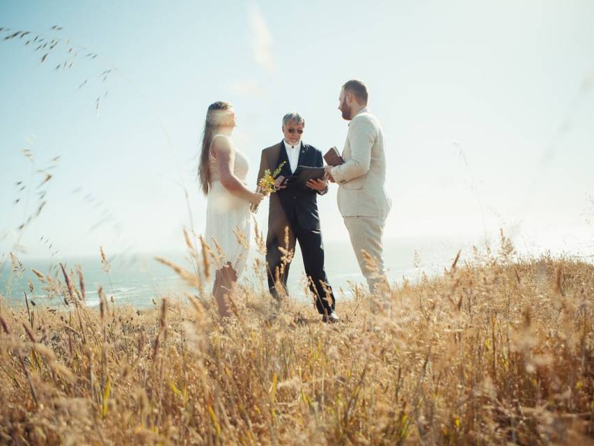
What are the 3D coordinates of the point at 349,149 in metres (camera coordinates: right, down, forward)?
(0.58, -0.80, 3.68)

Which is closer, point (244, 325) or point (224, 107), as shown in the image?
point (244, 325)

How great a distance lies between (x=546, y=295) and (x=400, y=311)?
1.85 meters

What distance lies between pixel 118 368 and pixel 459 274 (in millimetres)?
1612

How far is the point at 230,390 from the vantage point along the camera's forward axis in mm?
1410

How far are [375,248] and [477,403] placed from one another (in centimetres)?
227

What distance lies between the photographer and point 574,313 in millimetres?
2045

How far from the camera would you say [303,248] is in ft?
15.0

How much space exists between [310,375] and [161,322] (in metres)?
0.83

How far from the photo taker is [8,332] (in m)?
1.17

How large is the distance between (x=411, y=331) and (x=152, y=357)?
142 centimetres

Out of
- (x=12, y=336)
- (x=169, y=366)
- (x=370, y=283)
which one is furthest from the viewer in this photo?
(x=370, y=283)

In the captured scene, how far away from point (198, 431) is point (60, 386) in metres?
0.89

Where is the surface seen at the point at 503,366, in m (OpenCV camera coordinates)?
(0.91, 0.63, 1.49)

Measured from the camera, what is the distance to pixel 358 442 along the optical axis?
47.8 inches

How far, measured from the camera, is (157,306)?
2628 millimetres

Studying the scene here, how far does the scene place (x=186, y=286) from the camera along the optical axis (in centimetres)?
101

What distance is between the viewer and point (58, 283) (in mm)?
1923

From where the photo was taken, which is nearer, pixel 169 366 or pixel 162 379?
pixel 162 379

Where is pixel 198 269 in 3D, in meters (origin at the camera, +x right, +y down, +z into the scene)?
(-0.41, 0.19, 1.38)

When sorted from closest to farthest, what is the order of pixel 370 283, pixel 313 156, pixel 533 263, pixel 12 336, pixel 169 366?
pixel 12 336, pixel 169 366, pixel 370 283, pixel 313 156, pixel 533 263

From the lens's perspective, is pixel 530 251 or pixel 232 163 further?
pixel 530 251

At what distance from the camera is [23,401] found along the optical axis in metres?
1.67
